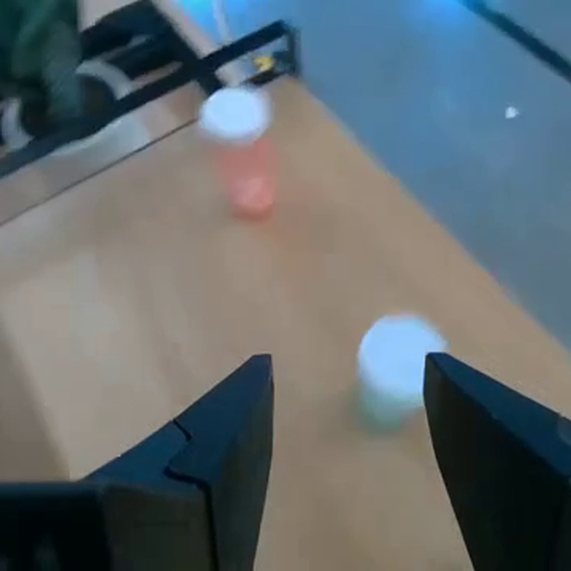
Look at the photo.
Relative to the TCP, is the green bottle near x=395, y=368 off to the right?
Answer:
Yep
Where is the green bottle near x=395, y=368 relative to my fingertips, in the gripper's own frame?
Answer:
Right 1.5 centimeters / down 2.0 centimeters / forward 3.8 centimeters
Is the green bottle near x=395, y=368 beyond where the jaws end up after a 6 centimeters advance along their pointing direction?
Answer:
Nope
